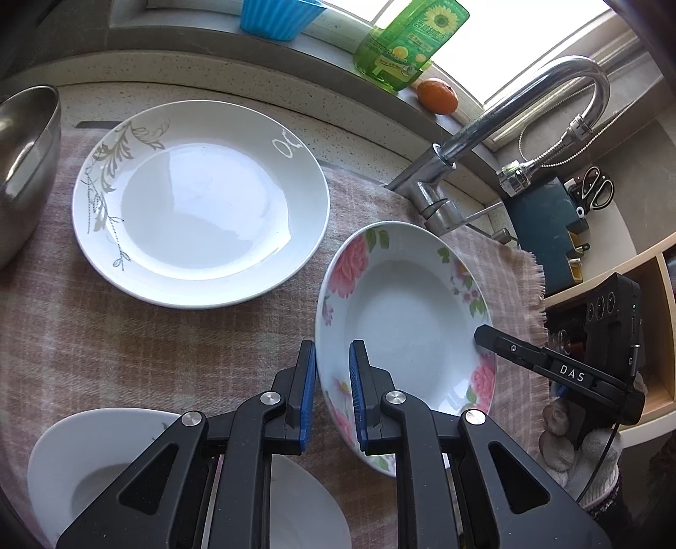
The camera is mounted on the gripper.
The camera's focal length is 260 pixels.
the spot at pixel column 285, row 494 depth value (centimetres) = 10.2
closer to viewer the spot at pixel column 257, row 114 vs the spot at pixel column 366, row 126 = spot at pixel column 257, row 114
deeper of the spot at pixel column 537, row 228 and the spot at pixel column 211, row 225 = spot at pixel column 537, row 228
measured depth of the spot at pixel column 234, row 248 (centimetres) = 16.2
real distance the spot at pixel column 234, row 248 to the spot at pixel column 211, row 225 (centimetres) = 2.4
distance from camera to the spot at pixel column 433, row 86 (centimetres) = 30.4
